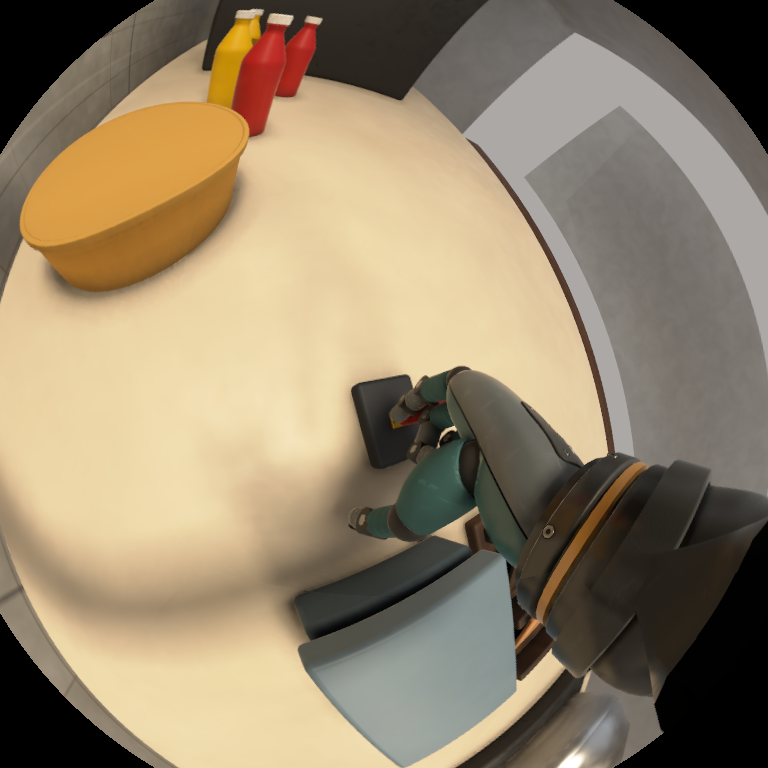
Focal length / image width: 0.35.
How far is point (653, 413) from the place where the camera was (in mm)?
3233

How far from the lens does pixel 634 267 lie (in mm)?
3093

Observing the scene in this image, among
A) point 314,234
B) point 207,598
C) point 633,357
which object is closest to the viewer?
point 207,598

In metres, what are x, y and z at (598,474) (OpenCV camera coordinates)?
(0.055, 0.023, 0.051)

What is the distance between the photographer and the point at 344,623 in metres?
0.139

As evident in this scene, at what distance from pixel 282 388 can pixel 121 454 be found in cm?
16.1

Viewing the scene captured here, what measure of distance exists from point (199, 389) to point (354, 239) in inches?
9.63

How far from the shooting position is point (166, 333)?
0.594 ft

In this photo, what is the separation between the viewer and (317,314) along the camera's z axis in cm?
25.4

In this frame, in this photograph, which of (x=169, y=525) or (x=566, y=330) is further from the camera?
(x=566, y=330)

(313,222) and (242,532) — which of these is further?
(313,222)

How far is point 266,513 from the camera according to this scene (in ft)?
0.624

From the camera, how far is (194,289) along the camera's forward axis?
200 millimetres

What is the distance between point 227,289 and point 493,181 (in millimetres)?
828

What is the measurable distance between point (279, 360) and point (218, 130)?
0.262m

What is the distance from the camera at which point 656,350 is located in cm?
306.5

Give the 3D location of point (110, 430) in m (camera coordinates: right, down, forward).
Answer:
(-0.228, 0.039, 0.139)

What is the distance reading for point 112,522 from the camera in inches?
4.70

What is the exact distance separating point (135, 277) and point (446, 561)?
38.2 cm

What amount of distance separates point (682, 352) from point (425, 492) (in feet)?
19.039

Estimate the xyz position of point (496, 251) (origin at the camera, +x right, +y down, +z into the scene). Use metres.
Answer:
(0.224, -0.264, 0.461)

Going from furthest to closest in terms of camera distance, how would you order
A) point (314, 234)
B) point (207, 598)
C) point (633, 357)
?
point (633, 357) > point (314, 234) > point (207, 598)

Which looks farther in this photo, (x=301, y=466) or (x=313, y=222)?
(x=313, y=222)
